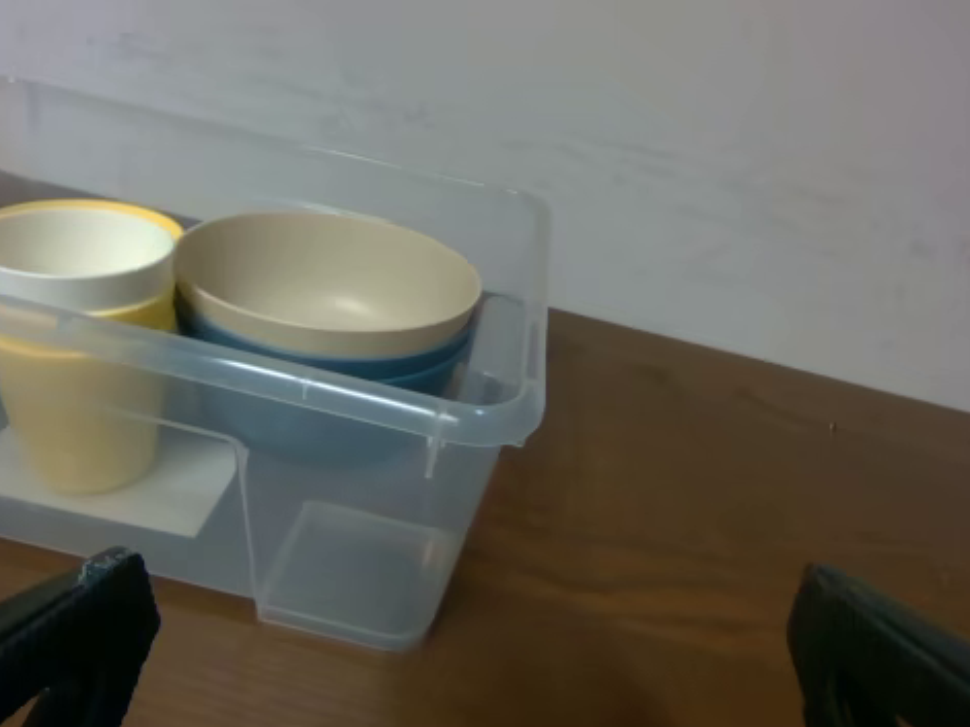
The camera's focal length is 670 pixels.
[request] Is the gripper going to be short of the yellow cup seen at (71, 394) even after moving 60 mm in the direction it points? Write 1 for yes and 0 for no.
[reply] 1
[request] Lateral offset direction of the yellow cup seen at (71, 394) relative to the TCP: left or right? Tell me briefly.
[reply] My answer: left.
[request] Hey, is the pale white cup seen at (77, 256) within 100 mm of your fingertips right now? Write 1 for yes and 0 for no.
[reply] 0
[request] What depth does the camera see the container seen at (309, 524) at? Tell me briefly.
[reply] Its depth is about 241 mm.
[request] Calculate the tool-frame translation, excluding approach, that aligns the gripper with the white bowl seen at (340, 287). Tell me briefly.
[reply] The gripper should go 78 mm left and 56 mm down.
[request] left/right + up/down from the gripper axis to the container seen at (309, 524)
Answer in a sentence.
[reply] It's 56 mm left and 80 mm down in the gripper's frame.
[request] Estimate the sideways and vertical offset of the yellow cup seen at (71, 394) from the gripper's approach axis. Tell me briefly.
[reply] Move the gripper 132 mm left and 29 mm down.
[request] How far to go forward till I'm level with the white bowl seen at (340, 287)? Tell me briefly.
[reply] 328 mm along the approach axis.
